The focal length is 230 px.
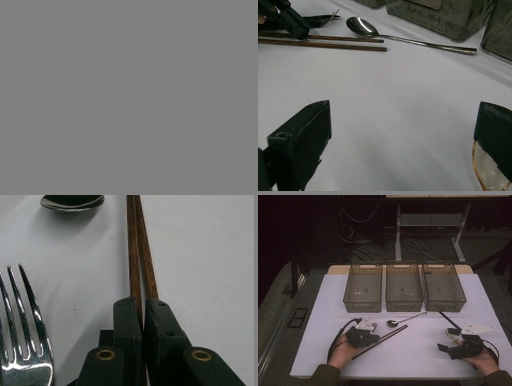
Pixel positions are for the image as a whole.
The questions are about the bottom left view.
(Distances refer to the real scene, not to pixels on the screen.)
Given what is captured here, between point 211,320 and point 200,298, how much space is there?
0.045 feet

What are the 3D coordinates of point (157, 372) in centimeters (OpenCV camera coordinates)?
(1.0, 2.7, 7.5)

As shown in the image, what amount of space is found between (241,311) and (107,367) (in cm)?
9.5

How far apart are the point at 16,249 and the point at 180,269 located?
95 millimetres

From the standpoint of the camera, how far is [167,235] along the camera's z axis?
0.487 ft

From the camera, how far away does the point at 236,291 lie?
0.134 metres

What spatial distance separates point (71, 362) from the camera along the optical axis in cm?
10.6

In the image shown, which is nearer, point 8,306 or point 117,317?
point 117,317

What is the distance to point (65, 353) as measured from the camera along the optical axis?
10.8 cm

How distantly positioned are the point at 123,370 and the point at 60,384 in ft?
0.170

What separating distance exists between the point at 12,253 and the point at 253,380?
142 mm

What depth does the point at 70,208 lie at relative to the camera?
13.0 cm

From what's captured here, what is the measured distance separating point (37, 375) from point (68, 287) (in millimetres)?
47

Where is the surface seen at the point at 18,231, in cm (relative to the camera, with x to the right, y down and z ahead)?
(-6.5, -3.5, 13.8)

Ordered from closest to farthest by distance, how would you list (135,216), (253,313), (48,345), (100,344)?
1. (100,344)
2. (48,345)
3. (253,313)
4. (135,216)

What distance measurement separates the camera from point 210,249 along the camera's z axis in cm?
14.7

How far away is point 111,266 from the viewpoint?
0.133 meters

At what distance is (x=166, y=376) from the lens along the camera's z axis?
75 mm

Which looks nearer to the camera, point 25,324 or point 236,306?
point 25,324

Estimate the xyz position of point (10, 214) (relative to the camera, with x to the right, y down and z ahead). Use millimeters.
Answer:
(-72, -46, 144)

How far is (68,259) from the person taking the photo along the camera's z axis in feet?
0.435

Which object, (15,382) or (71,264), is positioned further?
(71,264)

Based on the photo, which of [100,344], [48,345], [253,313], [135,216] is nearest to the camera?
[100,344]
